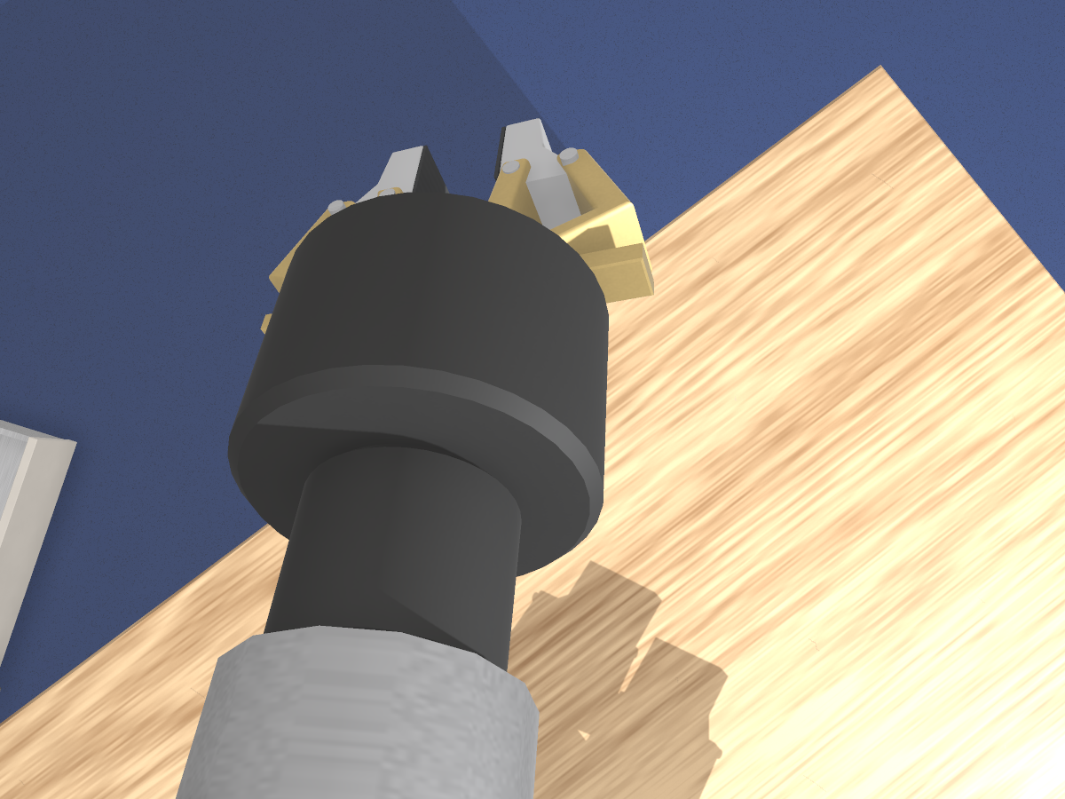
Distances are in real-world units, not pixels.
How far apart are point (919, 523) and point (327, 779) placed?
1.857 ft

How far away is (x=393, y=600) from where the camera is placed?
0.508 ft

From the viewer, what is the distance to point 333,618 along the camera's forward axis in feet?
0.503

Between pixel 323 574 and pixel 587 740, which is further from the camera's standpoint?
pixel 587 740

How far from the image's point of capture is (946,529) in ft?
2.033

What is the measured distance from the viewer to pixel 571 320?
0.192 meters

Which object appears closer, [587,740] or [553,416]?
[553,416]

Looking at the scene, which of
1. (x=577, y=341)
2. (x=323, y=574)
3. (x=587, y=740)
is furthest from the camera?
(x=587, y=740)

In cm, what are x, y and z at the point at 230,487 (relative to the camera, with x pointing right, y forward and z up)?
(-43.1, 134.2, -12.6)

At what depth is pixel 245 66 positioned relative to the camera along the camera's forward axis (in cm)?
139.1

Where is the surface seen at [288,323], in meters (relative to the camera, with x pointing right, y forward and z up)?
(-0.048, 0.185, 0.015)

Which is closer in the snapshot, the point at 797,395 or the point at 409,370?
the point at 409,370

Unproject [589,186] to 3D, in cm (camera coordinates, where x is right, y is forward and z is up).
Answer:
(1.4, 22.3, 5.0)

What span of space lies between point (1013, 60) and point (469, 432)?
1.506 meters

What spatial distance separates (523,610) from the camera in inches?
24.21

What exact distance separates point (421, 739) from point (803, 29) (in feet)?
4.778

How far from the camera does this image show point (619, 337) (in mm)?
629

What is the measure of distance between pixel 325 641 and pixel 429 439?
46mm

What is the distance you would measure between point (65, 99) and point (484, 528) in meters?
1.468

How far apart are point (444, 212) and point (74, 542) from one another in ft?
4.359

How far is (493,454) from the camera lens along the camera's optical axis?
7.06 inches

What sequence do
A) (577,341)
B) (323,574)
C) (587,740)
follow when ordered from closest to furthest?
(323,574) → (577,341) → (587,740)

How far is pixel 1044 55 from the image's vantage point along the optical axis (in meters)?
1.395
